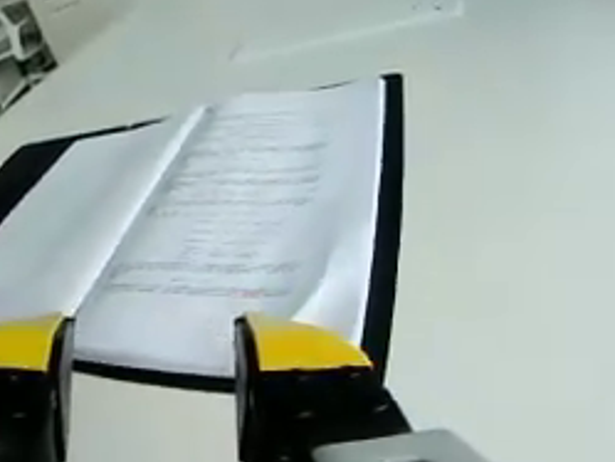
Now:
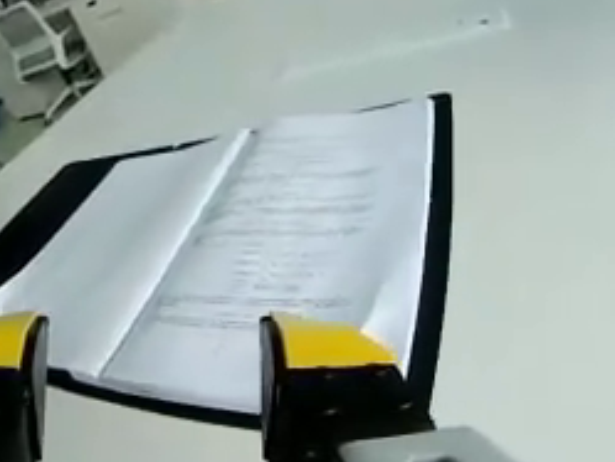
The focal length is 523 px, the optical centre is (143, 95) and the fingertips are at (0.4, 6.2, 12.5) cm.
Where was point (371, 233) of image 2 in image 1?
[322, 202]
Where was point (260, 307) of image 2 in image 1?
[212, 275]
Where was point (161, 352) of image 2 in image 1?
[116, 318]
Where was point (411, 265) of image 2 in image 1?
[362, 231]
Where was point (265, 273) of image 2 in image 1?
[218, 241]
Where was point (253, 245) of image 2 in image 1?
[206, 215]
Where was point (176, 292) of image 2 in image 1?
[130, 261]
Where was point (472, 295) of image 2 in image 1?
[425, 261]
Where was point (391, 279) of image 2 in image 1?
[342, 244]
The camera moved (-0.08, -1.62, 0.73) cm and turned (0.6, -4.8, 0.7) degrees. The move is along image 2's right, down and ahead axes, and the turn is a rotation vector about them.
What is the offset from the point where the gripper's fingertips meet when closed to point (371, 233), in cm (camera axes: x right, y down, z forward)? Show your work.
Match in image 1: (322, 202)
Lens distortion: too large to triangulate
Depth by eye ≈ 30.0 cm
Right of the camera ≈ 14.4 cm
Down from the camera ≈ 8.8 cm
Offset = (right, down, depth) - fingertips = (14.4, 8.8, 30.0) - (0.4, 6.2, 12.5) = (14.0, 2.6, 17.5) cm
Between the fingers? no
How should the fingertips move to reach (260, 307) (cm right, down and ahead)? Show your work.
Match in image 1: (212, 275)
Lens distortion: too large to triangulate
Depth by eye ≈ 28.7 cm
Right of the camera ≈ 6.9 cm
Down from the camera ≈ 12.6 cm
Offset = (right, down, depth) - fingertips = (6.9, 12.6, 28.7) - (0.4, 6.2, 12.5) = (6.5, 6.4, 16.2) cm
Between the fingers? no
